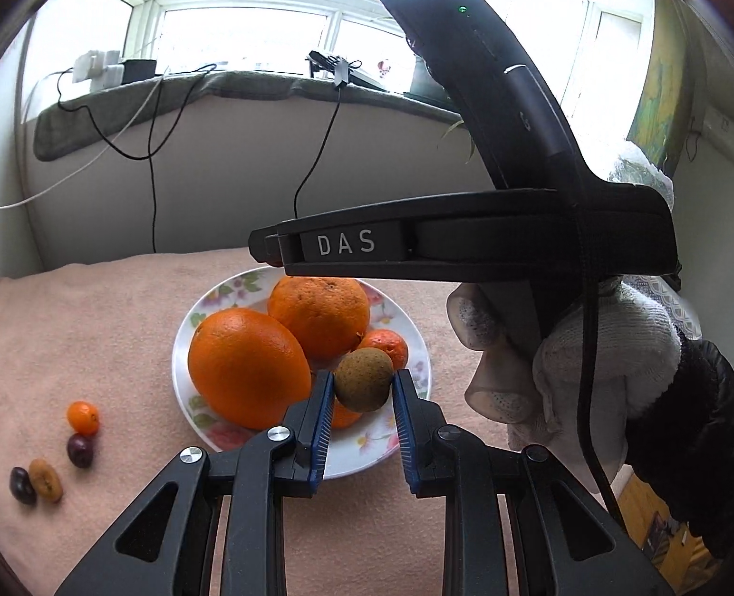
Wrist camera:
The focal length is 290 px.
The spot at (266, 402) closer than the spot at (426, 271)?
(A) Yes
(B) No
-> B
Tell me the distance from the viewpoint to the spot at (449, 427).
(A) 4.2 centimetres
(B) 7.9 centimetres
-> B
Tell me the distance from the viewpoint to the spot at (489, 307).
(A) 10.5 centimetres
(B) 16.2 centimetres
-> A
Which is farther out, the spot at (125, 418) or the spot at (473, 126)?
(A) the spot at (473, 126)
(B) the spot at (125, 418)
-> B
